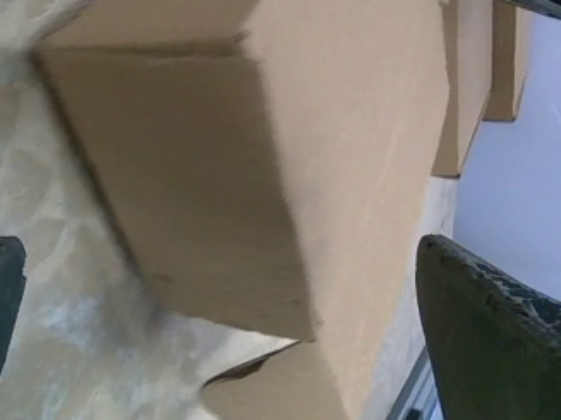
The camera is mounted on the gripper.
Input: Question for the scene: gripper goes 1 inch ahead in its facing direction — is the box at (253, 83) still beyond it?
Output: no
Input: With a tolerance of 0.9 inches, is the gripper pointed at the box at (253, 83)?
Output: no
